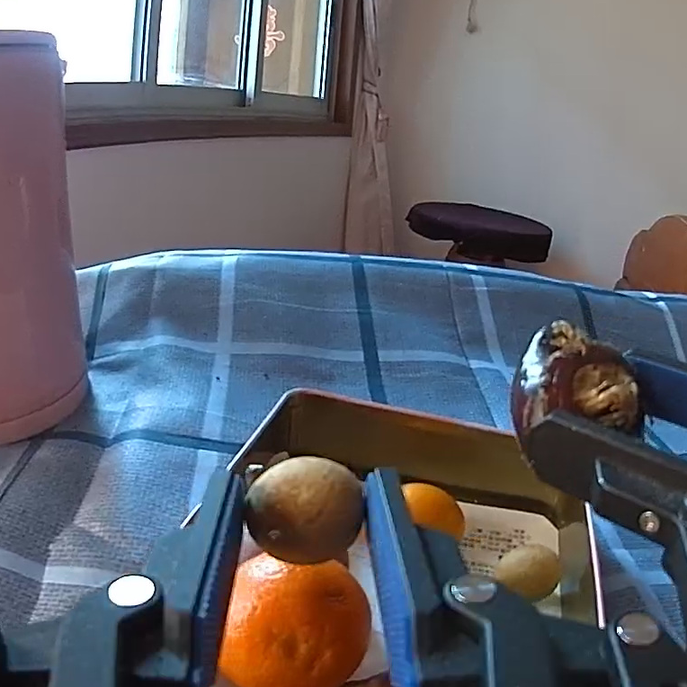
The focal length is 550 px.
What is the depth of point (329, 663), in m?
0.132
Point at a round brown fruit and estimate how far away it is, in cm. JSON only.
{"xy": [306, 504], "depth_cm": 11.5}
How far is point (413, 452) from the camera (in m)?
0.278
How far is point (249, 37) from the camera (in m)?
1.650
